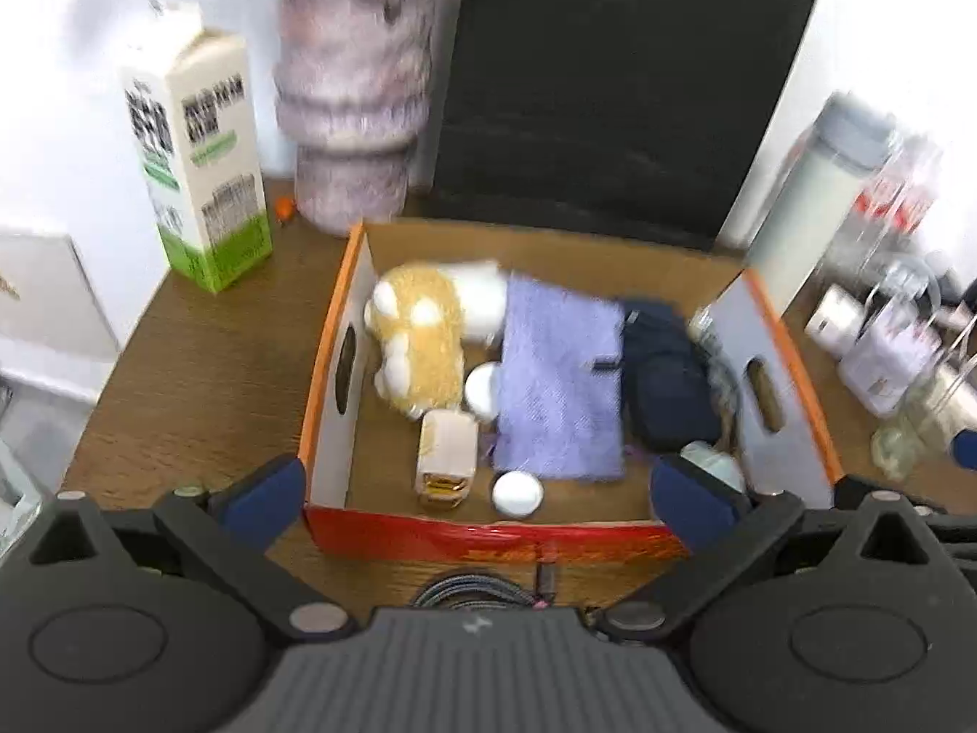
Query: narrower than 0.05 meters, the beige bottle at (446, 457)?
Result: Yes.
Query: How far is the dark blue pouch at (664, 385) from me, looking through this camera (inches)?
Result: 14.9 inches.
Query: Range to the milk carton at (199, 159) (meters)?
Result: 0.333 meters.
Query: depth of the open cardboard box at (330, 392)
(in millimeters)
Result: 309 millimeters.
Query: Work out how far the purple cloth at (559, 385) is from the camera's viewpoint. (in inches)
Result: 14.7 inches.
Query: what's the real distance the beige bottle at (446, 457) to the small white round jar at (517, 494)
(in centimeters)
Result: 5.5 centimeters.
